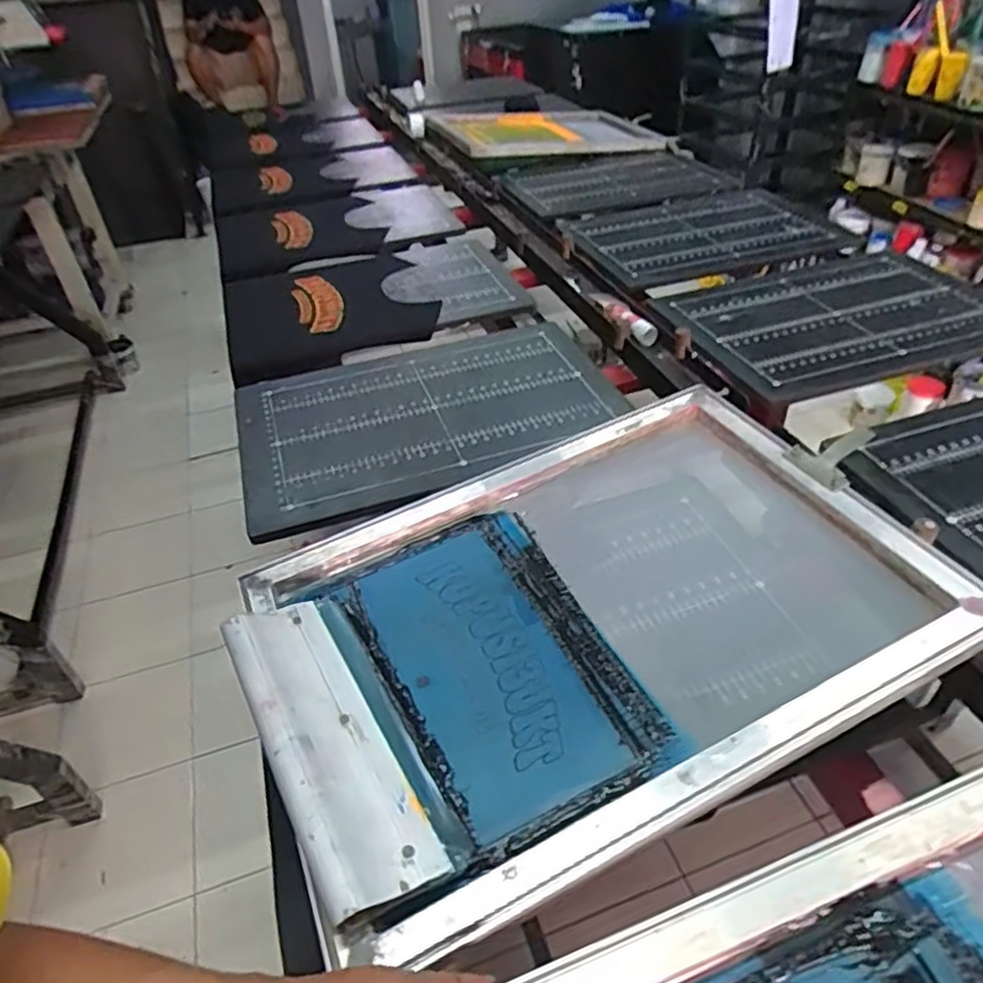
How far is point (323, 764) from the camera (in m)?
0.617
